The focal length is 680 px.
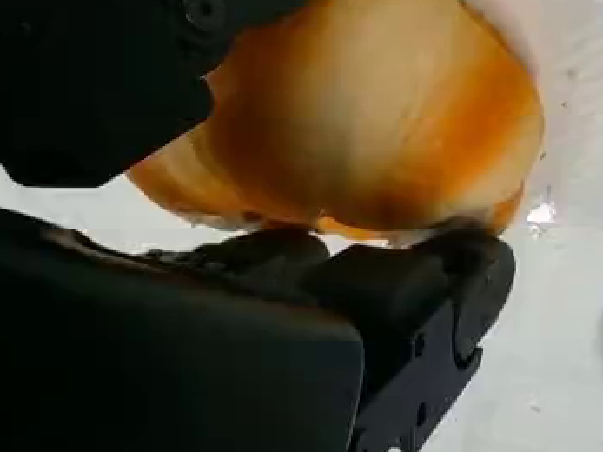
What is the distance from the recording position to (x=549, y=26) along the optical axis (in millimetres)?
145

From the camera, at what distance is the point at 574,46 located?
14.6 cm

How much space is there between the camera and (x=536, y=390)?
10.36 inches

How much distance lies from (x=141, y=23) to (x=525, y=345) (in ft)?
0.649

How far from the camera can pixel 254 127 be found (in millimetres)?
124

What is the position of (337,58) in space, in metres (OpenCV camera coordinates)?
(0.007, -0.030, 0.121)

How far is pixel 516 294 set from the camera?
22.0cm

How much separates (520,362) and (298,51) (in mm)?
175

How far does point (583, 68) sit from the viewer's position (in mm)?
150

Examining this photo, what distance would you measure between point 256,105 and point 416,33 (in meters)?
0.033

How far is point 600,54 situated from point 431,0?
4.7cm

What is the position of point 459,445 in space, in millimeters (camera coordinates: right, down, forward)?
(73, 102, 316)

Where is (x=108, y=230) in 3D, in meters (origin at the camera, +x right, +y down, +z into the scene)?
(-0.064, 0.001, 0.238)

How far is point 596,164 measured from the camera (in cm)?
16.9

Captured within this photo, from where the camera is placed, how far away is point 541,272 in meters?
0.208

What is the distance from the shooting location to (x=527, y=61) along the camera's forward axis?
153 mm
